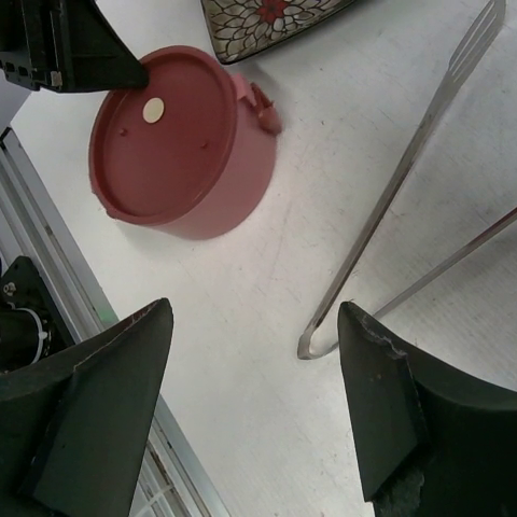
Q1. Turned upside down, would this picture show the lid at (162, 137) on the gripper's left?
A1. no

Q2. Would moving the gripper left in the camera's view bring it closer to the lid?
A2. yes

